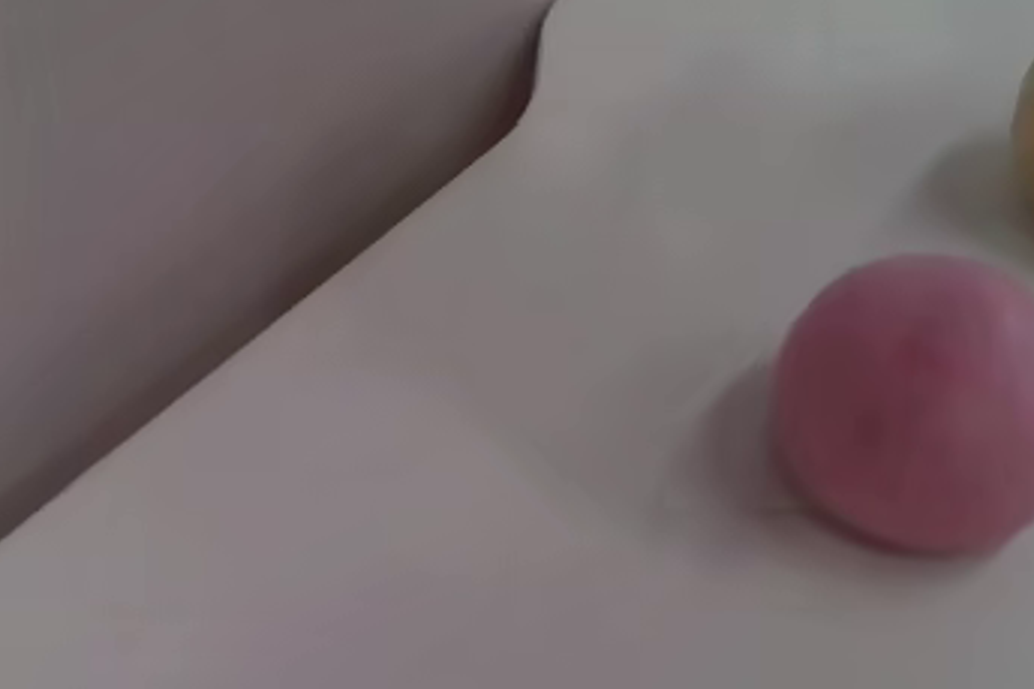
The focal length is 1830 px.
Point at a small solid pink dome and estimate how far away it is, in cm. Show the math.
Location: (936, 392)
Edges: (934, 257), (934, 552)
Span in the image = 552 - 257 = 295 px
Physical span ~ 6.2 cm
Depth = focal length * physical span / span in the image = 1830 * 6.2 / 295 = 38.5 cm
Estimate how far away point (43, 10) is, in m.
0.335
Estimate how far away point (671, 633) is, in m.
0.370
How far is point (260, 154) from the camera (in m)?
0.419
